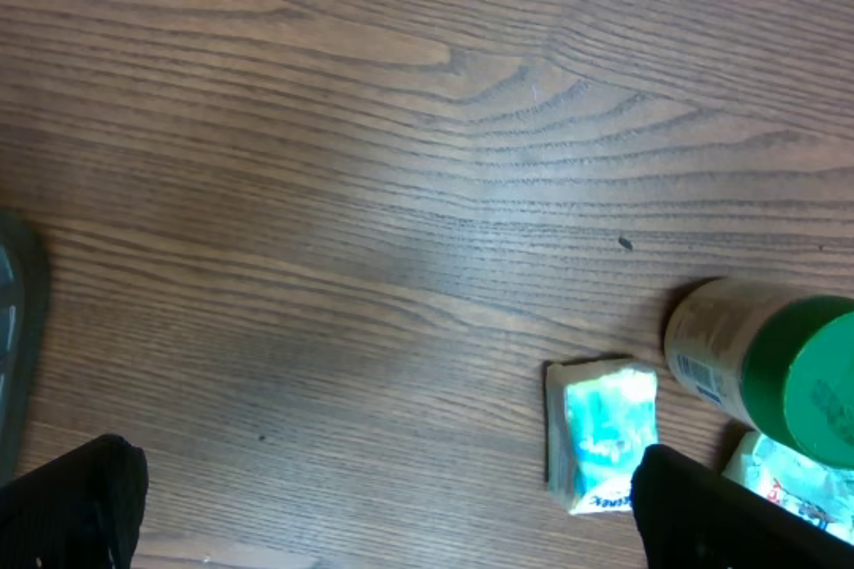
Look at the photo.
Question: Is the jar beyond where the jaws end up after a 200 mm advance along their pointing direction?
1) No 2) Yes
Answer: 1

Question: How far across, left or right, is the jar from the jaws?
1) right: 154 mm 2) left: 154 mm
Answer: 1

